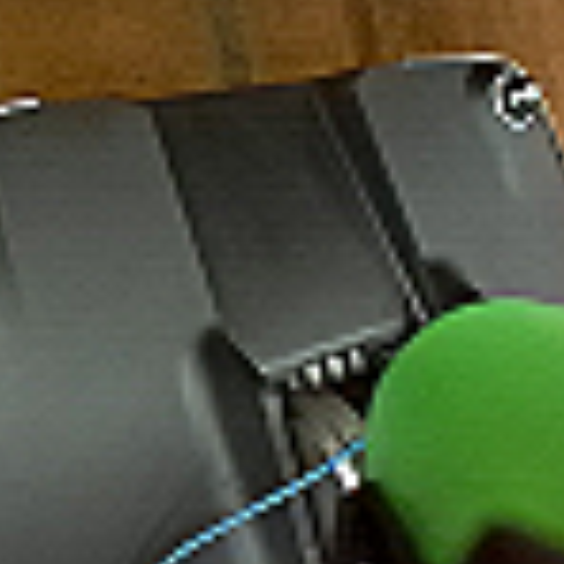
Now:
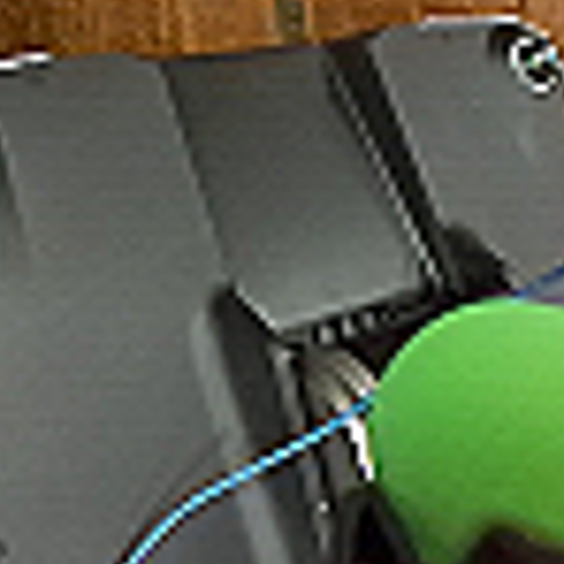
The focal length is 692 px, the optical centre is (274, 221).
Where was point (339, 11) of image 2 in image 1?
hidden
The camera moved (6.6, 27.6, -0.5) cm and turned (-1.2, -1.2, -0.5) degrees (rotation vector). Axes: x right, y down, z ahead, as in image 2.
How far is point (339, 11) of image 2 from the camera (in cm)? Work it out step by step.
Match in image 1: hidden, so can't triangulate
Estimated depth ≈ 94.2 cm
